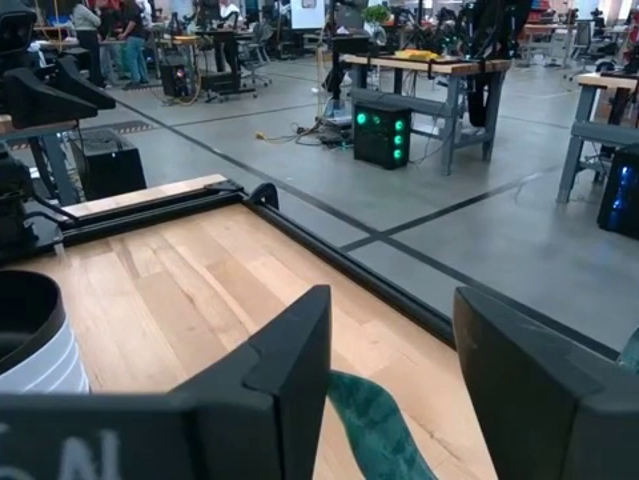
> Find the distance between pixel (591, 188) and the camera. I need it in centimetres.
300.2 centimetres
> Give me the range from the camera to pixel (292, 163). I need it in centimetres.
375.0 centimetres
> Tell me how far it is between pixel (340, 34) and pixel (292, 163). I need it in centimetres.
121.0 centimetres
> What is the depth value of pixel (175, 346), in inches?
19.2 inches
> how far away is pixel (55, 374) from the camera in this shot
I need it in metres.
0.298 metres
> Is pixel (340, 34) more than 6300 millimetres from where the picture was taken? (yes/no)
no
